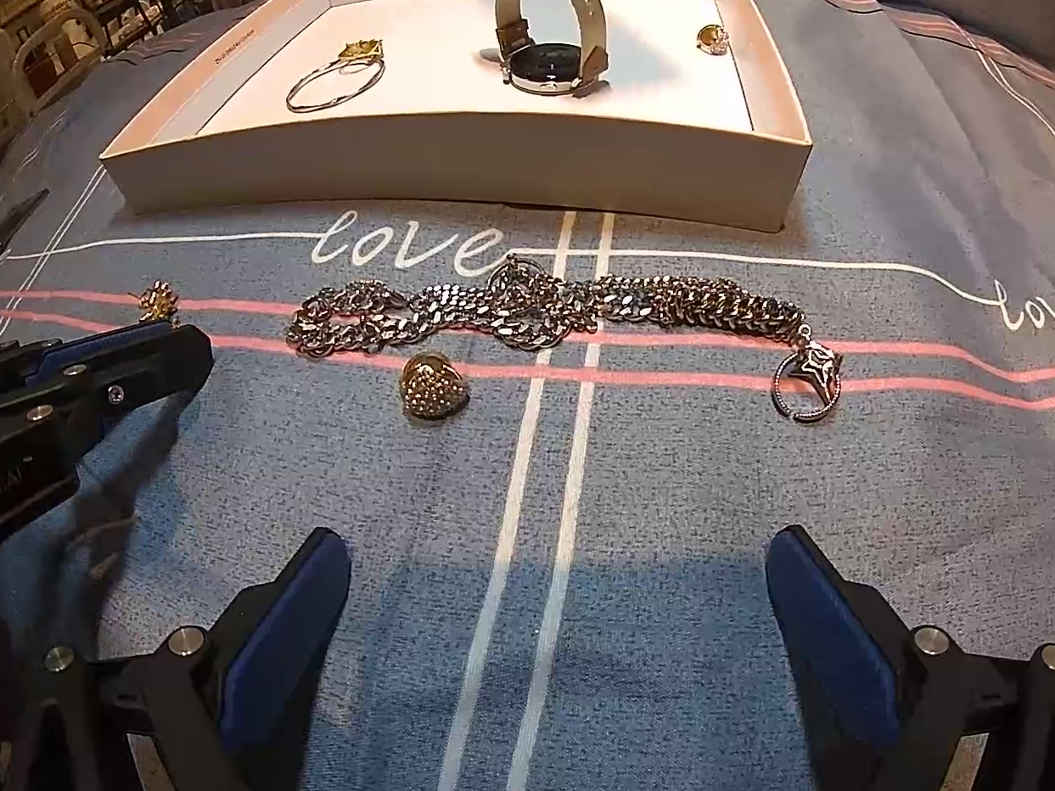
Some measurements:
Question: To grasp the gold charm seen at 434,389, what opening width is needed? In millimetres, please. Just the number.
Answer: 16

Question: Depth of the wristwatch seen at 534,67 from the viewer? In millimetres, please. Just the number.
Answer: 197

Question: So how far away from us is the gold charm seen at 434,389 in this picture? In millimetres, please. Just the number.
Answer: 129

